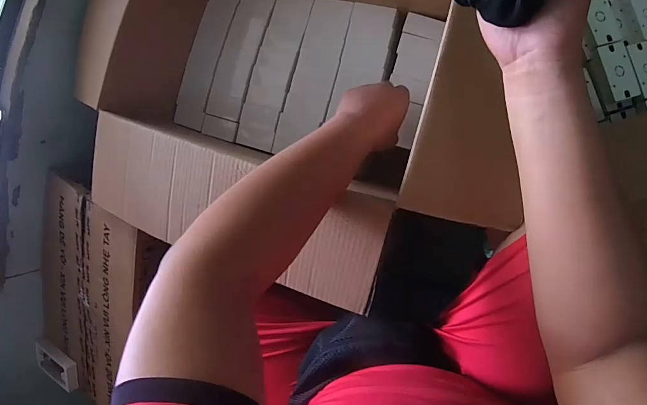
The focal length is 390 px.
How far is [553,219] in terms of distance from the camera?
0.788 ft

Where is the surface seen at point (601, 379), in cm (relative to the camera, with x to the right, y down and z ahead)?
(20.4, 14.4, 22.2)

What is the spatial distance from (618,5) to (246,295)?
2.631 ft

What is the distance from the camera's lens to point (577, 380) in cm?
24.2

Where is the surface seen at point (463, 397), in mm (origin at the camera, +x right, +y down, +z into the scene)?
(127, 193, 329)

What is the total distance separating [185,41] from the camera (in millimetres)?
671

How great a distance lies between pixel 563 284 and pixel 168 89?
690 millimetres

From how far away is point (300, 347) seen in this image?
0.558 meters

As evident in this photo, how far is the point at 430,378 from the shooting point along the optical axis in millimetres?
364

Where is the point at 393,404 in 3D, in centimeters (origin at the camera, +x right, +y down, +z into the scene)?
(6.1, 19.8, 34.1)

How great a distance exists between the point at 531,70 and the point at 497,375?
31.2cm

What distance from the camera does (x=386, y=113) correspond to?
0.470 m

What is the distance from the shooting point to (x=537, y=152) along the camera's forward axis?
9.36 inches

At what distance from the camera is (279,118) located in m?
0.643

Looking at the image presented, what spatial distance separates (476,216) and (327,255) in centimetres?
17.5

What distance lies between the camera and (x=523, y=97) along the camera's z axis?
0.776ft
